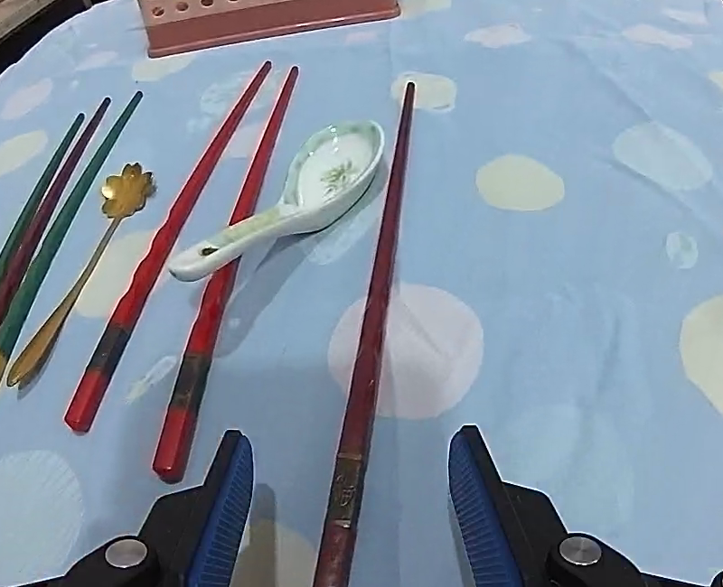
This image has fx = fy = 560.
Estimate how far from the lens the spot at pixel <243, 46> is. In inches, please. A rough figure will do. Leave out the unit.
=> 13
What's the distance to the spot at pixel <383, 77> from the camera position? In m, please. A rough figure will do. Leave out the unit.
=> 0.28
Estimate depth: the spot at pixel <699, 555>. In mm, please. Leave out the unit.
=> 108
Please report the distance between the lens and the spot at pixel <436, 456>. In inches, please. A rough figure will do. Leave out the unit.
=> 6
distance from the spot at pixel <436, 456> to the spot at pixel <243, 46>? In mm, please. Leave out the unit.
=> 306
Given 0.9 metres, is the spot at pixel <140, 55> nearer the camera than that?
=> Yes.
